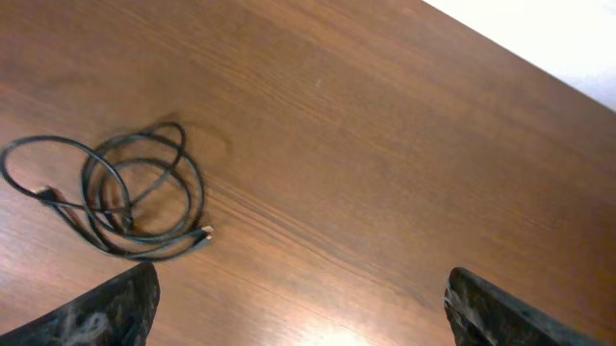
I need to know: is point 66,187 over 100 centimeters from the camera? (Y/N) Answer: N.
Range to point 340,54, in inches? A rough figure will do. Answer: Estimated at 18 inches.
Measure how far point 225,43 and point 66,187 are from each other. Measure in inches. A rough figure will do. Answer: I'd say 11 inches.
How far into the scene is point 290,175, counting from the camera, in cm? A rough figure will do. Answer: It's about 44 centimeters away.
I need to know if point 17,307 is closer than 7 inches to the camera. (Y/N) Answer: N.
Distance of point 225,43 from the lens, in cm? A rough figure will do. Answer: Depth: 44 centimeters.
